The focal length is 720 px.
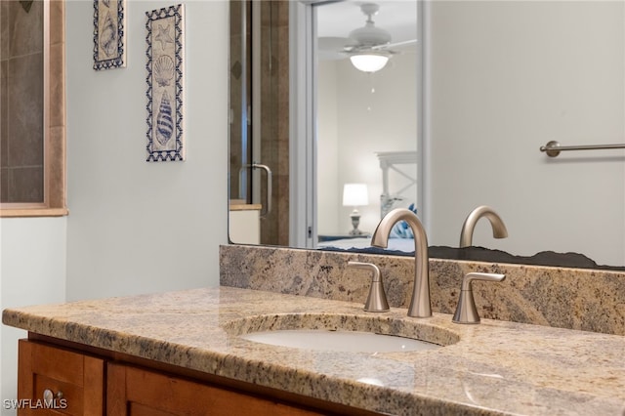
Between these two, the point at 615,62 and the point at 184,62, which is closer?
the point at 615,62

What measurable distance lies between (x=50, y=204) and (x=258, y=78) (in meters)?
0.90

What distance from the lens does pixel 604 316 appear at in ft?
4.18

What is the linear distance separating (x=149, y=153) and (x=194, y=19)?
0.40m

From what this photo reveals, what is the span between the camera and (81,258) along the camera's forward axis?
7.48 feet

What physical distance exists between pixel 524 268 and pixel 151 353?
703 mm

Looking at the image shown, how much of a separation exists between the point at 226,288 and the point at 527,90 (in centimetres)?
89

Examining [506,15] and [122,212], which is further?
[122,212]

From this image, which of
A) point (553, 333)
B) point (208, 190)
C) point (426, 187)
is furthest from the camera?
point (208, 190)

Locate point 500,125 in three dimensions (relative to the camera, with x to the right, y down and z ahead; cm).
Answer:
(36, -16, 140)

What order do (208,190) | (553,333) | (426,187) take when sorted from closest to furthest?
(553,333)
(426,187)
(208,190)

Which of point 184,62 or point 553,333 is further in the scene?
point 184,62

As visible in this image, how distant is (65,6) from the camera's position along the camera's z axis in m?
2.33

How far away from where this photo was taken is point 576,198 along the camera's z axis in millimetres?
1309

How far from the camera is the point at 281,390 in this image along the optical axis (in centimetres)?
103

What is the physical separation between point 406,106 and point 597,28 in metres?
0.40

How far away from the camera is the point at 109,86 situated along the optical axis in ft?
7.15

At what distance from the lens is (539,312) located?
134 cm

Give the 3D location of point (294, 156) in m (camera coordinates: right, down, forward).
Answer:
(-0.04, -0.13, 1.77)

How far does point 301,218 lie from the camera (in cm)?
175

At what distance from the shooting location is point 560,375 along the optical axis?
0.96m

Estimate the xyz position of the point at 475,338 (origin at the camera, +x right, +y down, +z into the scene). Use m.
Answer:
(0.27, 0.22, 1.21)

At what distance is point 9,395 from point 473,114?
1611 mm
